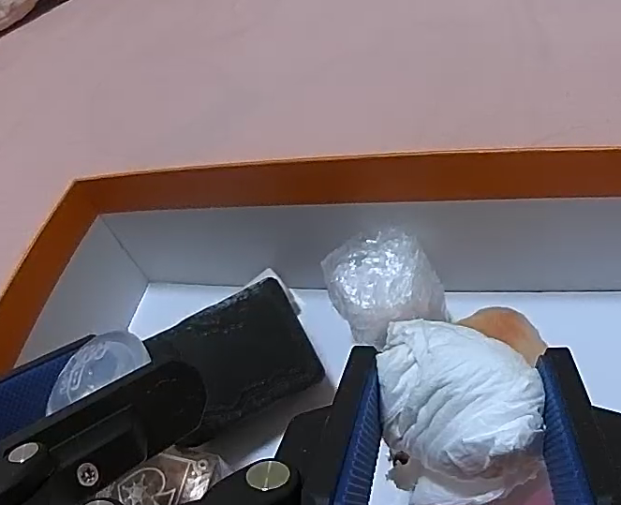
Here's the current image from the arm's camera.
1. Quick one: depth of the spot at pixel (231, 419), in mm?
Its depth is about 183 mm.
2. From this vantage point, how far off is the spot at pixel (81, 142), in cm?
Close to 40.6 cm.
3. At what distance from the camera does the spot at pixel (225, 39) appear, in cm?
Approximately 45.0 cm.
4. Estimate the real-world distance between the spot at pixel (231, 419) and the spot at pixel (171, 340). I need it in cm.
The distance is about 3.2 cm.
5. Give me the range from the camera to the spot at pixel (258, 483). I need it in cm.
The depth is 8.0 cm.
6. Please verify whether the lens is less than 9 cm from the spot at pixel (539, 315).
No
